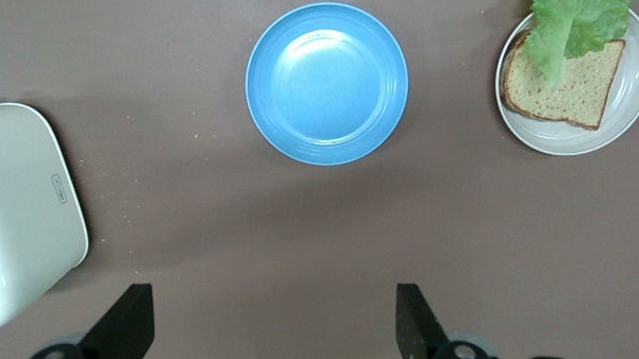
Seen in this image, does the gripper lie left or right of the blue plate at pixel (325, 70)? left
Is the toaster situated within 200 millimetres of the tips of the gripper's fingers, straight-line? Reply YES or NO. NO
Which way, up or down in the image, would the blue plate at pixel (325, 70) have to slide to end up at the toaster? down
